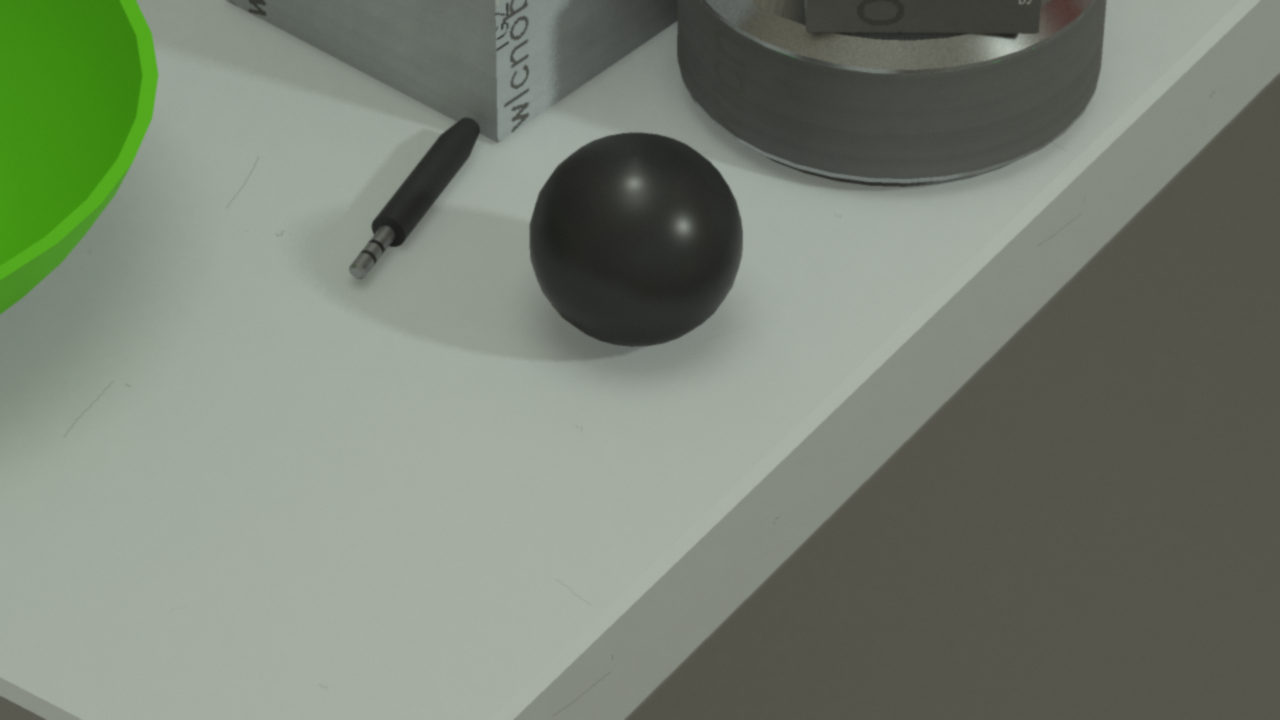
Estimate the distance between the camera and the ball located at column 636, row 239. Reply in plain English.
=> From the lens, the ball located at column 636, row 239 is about 868mm away.
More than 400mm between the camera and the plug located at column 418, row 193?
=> Yes
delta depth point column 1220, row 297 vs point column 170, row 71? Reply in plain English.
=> The depth of point column 1220, row 297 minus the depth of point column 170, row 71 comes out to 1371mm.
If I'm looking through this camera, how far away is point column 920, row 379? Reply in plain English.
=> Point column 920, row 379 appears at a camera distance of 912mm.
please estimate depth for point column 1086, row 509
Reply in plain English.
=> The depth of point column 1086, row 509 is 2211mm.
